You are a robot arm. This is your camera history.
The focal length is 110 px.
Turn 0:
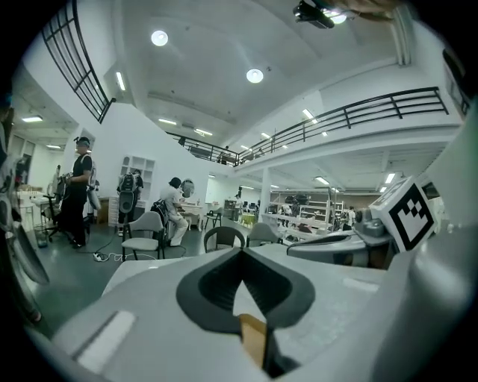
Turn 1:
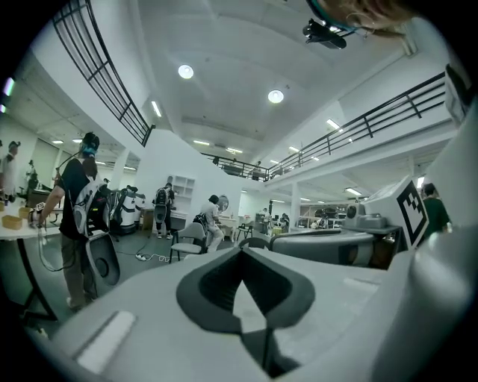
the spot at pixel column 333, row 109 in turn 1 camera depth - 11 feet
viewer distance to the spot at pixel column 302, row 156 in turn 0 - 9 feet
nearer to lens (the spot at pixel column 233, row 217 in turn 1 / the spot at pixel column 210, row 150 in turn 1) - the spot at pixel column 233, row 217 in turn 1
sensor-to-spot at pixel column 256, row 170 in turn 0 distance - 14 feet
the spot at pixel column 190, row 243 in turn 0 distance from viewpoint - 7 feet
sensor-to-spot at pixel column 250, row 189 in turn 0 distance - 21 feet
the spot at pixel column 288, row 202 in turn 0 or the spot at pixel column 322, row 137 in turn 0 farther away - the spot at pixel column 288, row 202 in turn 0
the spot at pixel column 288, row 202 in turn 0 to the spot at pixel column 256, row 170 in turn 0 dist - 6 feet
